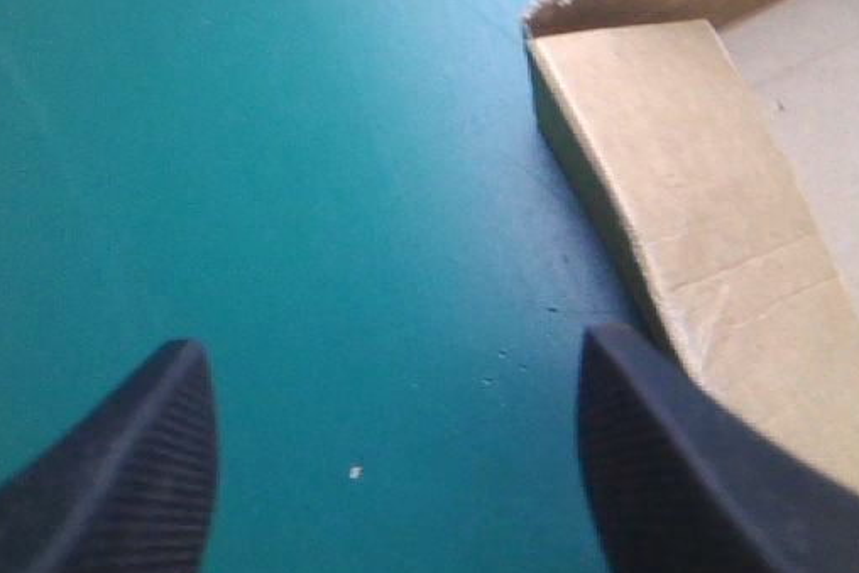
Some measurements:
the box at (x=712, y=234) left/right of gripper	right
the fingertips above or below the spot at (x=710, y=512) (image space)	above
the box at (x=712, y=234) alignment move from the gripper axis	right: 11 cm, down: 5 cm
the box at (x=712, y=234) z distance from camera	28 cm
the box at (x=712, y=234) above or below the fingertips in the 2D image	above
